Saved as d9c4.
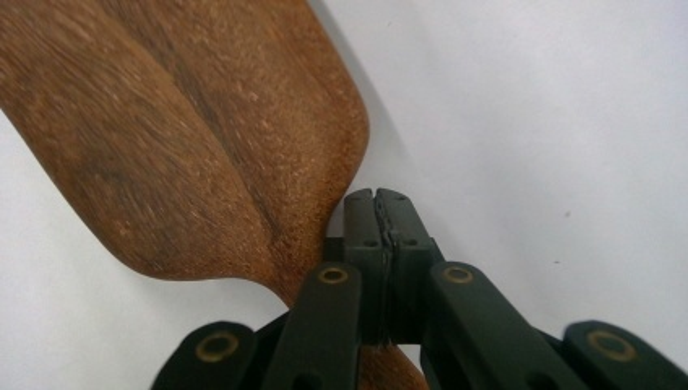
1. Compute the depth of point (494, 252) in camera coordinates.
approximately 0.124m
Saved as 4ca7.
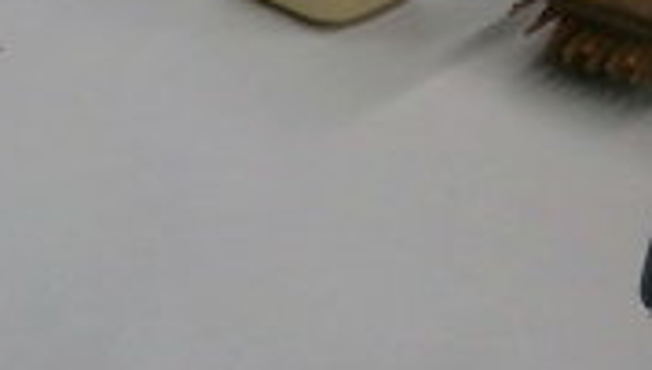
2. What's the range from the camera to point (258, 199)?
approximately 0.269m
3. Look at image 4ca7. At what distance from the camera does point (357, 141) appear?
approximately 0.306m
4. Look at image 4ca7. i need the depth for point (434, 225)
approximately 0.273m
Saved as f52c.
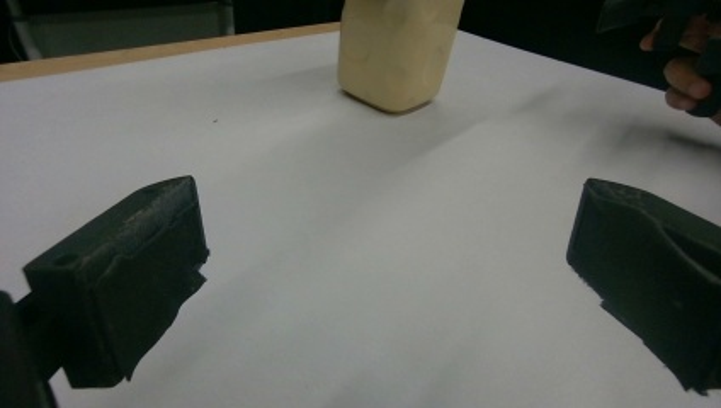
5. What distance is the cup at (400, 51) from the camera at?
approximately 0.291m
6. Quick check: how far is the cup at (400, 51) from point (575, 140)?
approximately 0.187m
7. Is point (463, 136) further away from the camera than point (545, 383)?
yes
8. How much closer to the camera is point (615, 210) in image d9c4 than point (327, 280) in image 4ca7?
0.120m
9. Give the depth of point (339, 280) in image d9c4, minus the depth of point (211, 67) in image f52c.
-0.304m
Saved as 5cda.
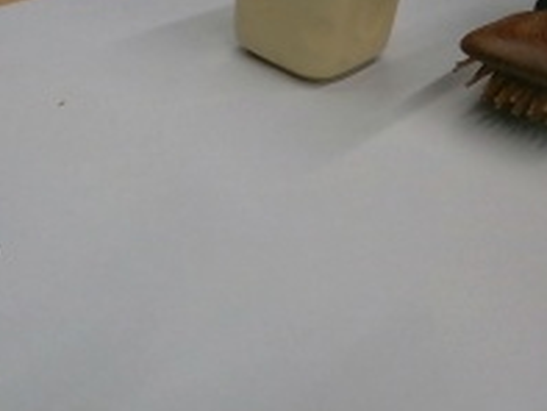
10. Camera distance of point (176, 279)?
approximately 0.233m
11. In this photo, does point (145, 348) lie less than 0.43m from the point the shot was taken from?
yes
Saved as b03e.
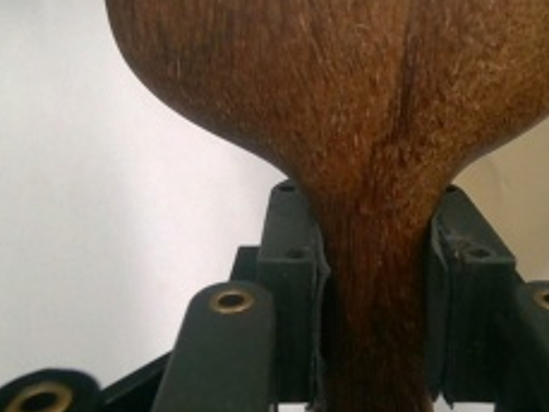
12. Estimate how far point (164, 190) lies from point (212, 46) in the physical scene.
approximately 0.170m
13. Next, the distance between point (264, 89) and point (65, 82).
approximately 0.225m
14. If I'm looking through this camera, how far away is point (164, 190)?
approximately 0.244m
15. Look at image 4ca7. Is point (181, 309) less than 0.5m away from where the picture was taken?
yes
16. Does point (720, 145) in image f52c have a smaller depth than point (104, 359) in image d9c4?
no
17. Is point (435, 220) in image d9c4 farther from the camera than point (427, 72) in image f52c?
no
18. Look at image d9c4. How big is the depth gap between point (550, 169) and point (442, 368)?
approximately 0.062m
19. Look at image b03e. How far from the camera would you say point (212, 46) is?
approximately 0.080m
